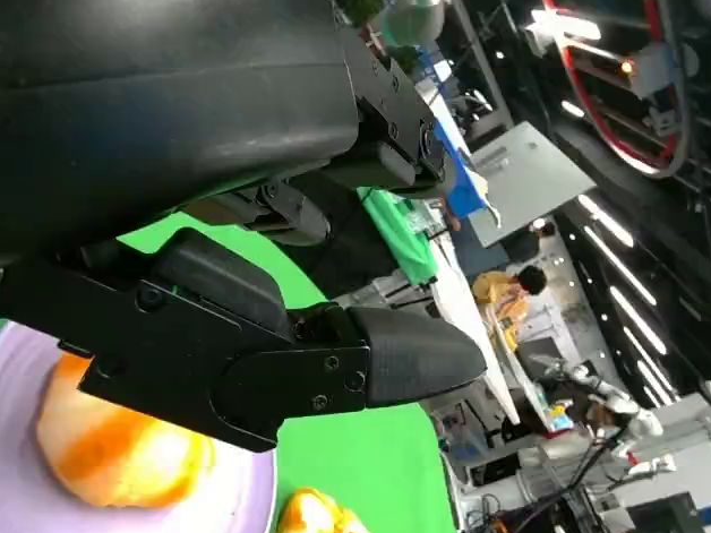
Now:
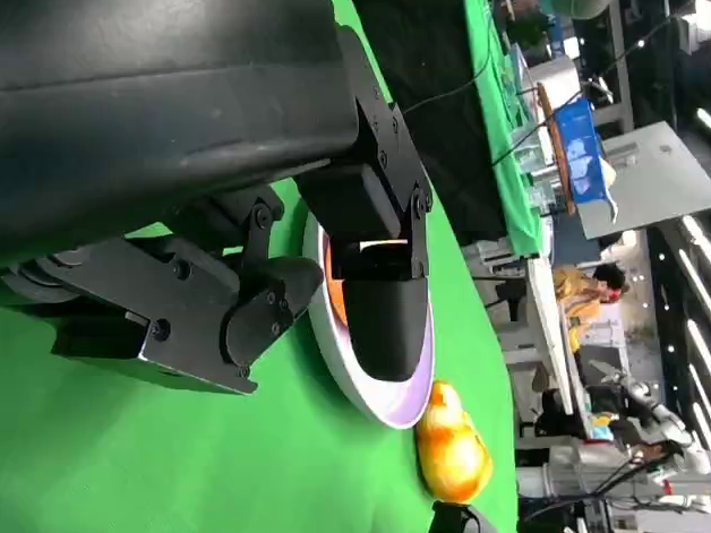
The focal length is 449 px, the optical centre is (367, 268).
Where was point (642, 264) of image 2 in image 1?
[558, 247]
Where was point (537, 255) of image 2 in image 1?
[434, 278]
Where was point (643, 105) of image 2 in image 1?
[518, 107]
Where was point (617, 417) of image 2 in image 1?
[571, 401]
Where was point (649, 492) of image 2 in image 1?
[618, 468]
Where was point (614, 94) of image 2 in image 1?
[491, 103]
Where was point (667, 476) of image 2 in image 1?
[628, 448]
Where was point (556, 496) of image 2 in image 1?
[536, 500]
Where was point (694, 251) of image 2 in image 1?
[597, 225]
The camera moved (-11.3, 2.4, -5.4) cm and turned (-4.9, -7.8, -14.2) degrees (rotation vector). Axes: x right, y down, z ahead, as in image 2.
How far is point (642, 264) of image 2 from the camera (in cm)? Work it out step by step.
Match in image 1: (558, 247)
Lens distortion: small
Without the rotation = (558, 247) rotated by (4.9, 7.8, 14.2) degrees = (640, 265)
Shift in x = 640 − 642 = -2 px, too small to triangulate
Depth ≈ 512.8 cm
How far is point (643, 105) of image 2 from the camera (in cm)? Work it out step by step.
Match in image 1: (518, 107)
Lens distortion: small
Without the rotation = (518, 107) rotated by (4.9, 7.8, 14.2) degrees = (640, 105)
Shift in x = 640 − 643 = -3 px, too small to triangulate
Depth ≈ 526.9 cm
